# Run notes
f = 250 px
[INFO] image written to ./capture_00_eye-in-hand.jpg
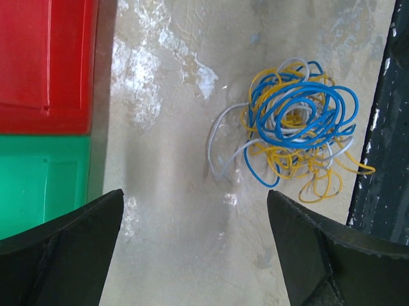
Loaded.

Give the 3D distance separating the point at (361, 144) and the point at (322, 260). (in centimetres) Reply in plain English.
Best guess: 16.6cm.
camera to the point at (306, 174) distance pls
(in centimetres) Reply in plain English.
21.0cm or so.
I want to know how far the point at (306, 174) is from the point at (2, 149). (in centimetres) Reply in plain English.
Around 20.5cm.
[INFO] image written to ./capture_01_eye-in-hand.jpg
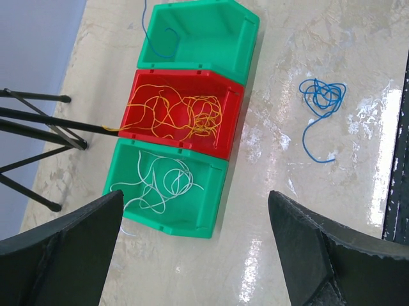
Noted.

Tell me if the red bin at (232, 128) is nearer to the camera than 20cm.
No.
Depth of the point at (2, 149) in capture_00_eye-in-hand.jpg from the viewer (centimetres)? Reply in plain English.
The point at (2, 149) in capture_00_eye-in-hand.jpg sits about 12.2cm away.
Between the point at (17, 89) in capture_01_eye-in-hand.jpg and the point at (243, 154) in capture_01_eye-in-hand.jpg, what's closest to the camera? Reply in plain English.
The point at (243, 154) in capture_01_eye-in-hand.jpg, I think.
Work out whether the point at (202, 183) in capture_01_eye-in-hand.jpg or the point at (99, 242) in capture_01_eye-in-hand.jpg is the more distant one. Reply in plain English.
The point at (202, 183) in capture_01_eye-in-hand.jpg is the farther one.
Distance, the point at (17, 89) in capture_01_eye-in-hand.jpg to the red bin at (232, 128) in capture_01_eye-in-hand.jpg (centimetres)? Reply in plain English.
About 52.3cm apart.
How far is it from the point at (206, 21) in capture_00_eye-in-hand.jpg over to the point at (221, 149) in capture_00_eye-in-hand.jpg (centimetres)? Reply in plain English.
Around 9.6cm.
